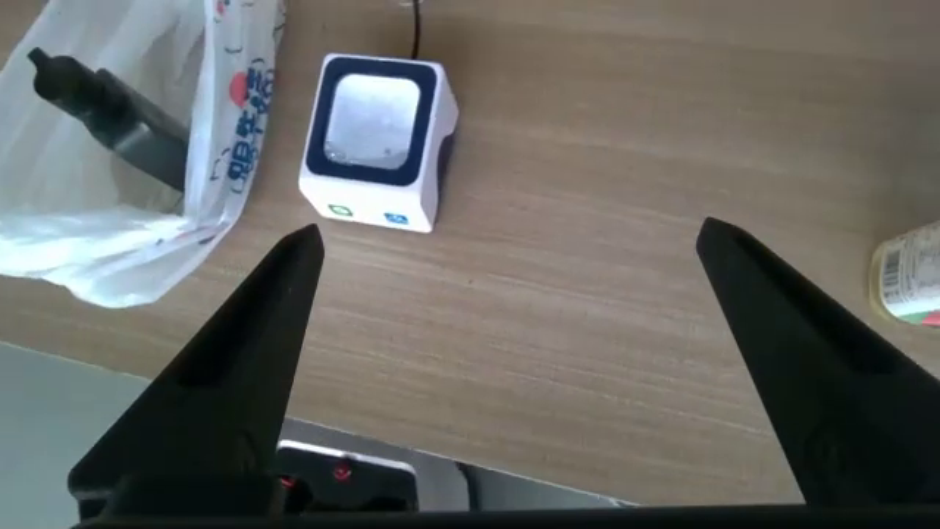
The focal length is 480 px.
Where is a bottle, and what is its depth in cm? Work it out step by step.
Location: (905, 262)
Edge pixels: (904, 234), (904, 321)
Apparent size = 321 - 234 = 87 px
Actual size ≈ 5.7 cm
Distance from the camera = focal length × actual size / apparent size = 480 × 5.7 / 87 = 31.4 cm
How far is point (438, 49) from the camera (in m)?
0.401
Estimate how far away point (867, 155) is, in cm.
34.5
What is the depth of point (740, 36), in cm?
38.3
